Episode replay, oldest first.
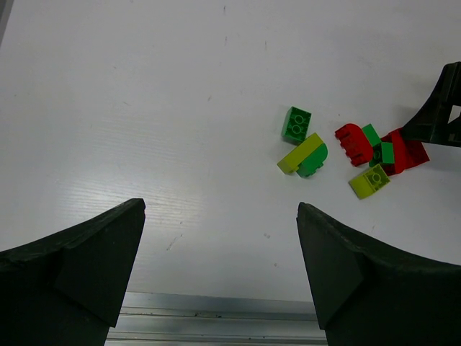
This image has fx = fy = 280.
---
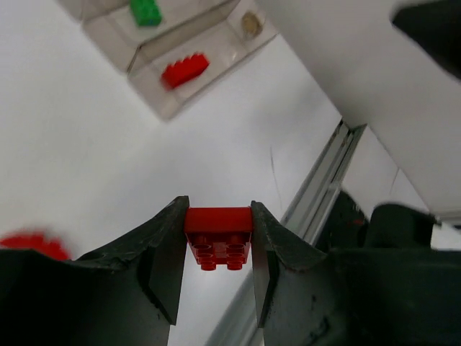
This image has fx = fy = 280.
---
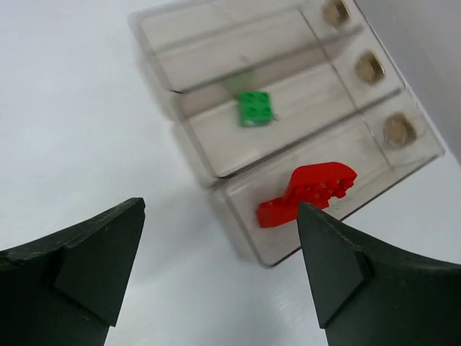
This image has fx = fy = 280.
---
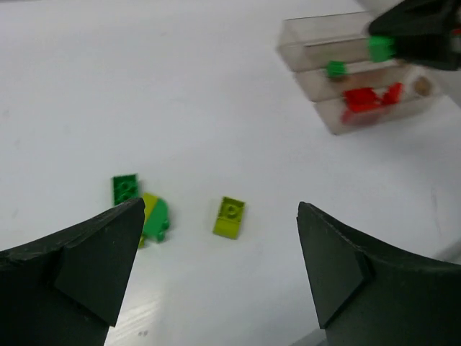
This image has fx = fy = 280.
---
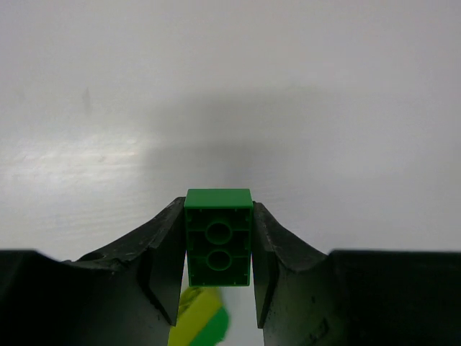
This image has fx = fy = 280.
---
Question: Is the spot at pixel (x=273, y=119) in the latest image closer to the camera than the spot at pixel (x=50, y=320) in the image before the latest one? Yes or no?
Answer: no

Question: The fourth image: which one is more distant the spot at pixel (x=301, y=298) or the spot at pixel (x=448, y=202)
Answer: the spot at pixel (x=448, y=202)

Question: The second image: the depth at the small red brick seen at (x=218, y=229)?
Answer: 129mm

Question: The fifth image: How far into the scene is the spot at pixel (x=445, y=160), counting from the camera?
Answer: 269mm

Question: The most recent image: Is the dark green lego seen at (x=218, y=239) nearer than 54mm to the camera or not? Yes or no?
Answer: no

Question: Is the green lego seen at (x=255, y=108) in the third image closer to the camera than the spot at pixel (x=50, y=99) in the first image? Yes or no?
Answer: yes

